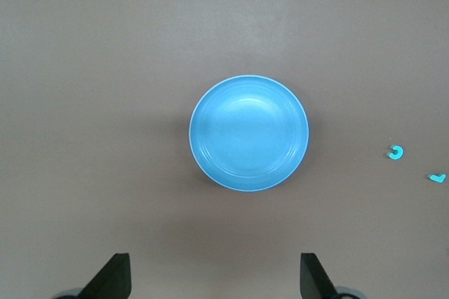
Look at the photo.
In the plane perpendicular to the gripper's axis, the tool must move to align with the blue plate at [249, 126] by 4 cm right and 7 cm up.
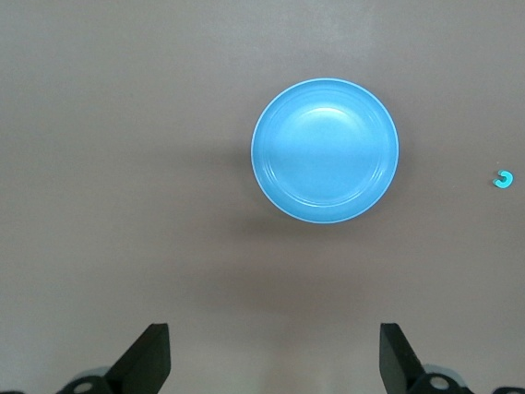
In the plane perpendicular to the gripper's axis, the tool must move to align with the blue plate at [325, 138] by 5 cm right and 11 cm up.
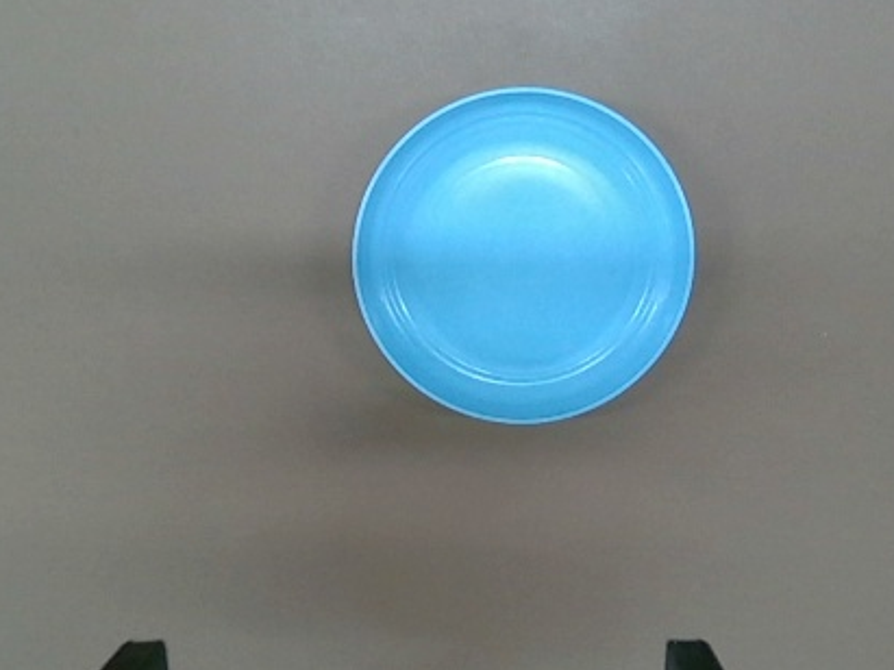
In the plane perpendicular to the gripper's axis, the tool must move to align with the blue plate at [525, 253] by 4 cm right and 8 cm up.
